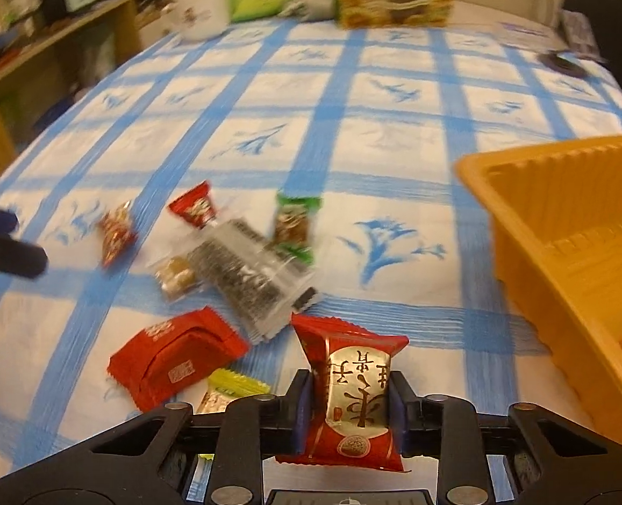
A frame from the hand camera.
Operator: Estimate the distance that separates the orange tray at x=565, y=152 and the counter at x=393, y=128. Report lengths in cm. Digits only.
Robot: 16.7
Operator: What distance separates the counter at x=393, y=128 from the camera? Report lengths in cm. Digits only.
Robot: 34.1
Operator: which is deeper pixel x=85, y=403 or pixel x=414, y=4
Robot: pixel x=414, y=4
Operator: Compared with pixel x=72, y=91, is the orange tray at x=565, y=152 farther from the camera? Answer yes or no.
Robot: No
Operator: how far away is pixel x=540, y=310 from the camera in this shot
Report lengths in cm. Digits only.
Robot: 17.5
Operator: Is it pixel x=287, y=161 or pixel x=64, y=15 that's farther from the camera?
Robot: pixel x=64, y=15
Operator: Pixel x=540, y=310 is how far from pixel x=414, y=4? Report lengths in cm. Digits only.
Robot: 56.1
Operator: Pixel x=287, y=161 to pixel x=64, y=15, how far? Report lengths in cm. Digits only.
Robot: 108.5
